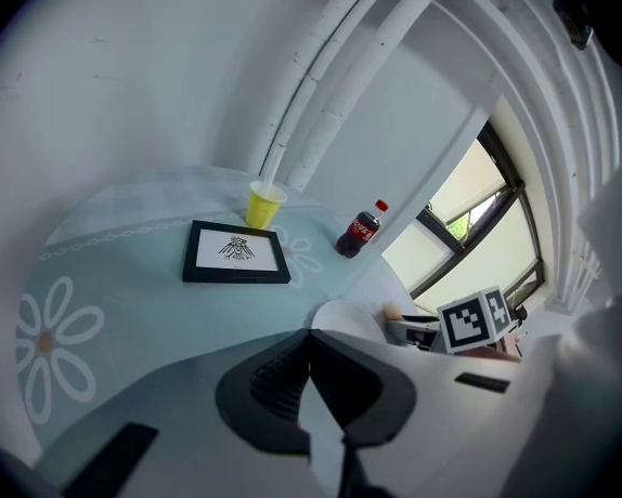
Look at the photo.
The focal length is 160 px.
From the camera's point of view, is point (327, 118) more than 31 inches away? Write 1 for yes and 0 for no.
0
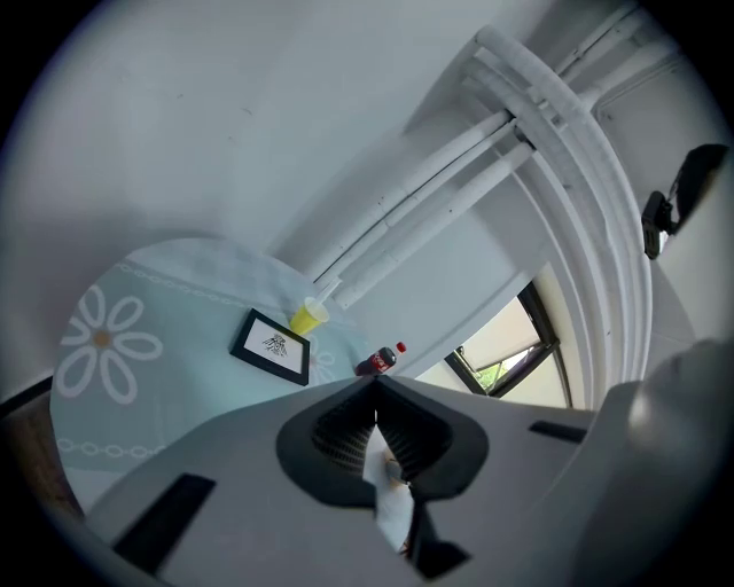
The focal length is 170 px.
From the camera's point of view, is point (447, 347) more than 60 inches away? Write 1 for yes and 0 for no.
0
